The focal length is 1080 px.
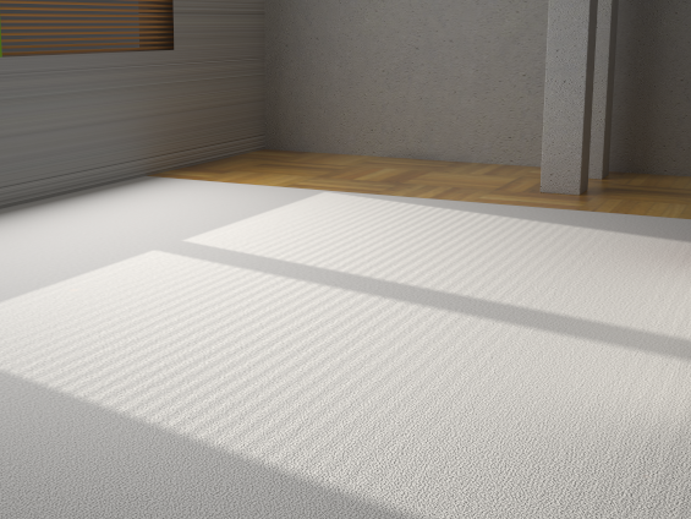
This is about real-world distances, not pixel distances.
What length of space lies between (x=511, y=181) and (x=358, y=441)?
3.73m

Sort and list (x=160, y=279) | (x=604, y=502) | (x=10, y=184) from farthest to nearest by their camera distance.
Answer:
1. (x=10, y=184)
2. (x=160, y=279)
3. (x=604, y=502)

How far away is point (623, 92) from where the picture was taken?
20.0ft

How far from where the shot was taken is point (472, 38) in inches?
251

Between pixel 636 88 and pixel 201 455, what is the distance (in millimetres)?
4563

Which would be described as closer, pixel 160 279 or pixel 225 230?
pixel 160 279

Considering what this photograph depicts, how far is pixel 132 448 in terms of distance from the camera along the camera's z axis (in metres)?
2.17

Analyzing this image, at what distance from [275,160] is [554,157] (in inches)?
72.8

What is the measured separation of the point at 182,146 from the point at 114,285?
109 inches

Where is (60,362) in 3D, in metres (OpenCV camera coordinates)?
(-0.71, 0.26, 2.69)

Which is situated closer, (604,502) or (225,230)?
(604,502)

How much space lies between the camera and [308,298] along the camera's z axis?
3338mm

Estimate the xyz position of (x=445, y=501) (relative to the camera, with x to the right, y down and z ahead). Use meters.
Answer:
(0.18, 0.43, 1.95)

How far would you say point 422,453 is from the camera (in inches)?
85.3

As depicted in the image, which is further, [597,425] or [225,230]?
[225,230]

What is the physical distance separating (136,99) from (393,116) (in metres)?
1.72

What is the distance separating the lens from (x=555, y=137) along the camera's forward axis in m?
5.33

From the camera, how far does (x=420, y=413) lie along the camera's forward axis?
2383 mm

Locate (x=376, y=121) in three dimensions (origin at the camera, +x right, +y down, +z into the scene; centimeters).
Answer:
(19, -86, 671)

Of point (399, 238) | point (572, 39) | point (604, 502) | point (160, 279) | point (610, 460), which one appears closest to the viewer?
point (604, 502)

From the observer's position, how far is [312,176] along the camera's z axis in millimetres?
5863

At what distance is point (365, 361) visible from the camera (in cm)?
273

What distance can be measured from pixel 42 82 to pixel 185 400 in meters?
2.95
